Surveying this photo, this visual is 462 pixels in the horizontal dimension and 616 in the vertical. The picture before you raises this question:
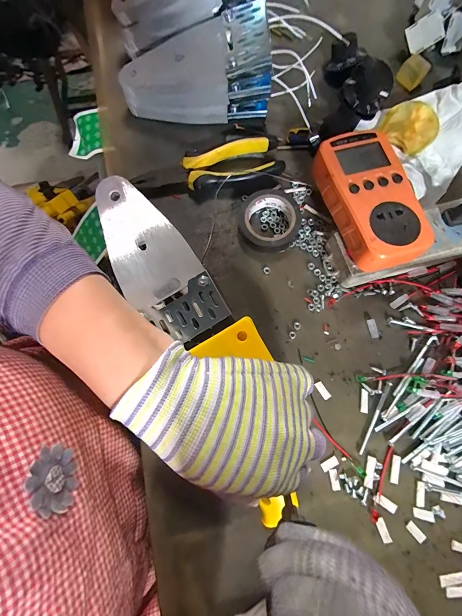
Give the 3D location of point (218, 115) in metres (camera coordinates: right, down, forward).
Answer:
(-0.014, -0.214, 0.324)

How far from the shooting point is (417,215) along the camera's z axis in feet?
0.81

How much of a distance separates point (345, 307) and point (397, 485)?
165 millimetres

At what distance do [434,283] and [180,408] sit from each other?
11.27 inches

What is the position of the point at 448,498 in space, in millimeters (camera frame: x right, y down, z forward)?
(191, 167, 256)

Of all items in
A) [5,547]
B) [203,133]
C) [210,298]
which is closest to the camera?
[5,547]

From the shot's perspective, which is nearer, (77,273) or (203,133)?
(77,273)

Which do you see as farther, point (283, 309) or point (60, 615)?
point (283, 309)

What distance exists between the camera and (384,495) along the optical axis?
0.834 ft

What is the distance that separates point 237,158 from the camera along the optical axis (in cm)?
33.2

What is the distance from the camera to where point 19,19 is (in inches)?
24.77

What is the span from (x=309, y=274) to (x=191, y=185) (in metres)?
0.16

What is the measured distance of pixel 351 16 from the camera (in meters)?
0.40

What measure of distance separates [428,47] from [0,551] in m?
0.61

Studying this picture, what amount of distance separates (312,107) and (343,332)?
277 mm

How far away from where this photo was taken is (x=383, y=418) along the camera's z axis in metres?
0.27

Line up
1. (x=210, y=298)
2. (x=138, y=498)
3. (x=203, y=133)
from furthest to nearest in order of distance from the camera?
1. (x=203, y=133)
2. (x=138, y=498)
3. (x=210, y=298)

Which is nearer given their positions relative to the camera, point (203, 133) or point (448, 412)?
point (448, 412)

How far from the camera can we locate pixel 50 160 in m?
1.25

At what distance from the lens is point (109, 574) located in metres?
0.19

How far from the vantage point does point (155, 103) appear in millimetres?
322

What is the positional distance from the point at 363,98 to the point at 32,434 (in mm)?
430

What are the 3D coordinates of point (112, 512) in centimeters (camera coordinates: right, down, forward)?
(-8.7, 14.9, 21.3)
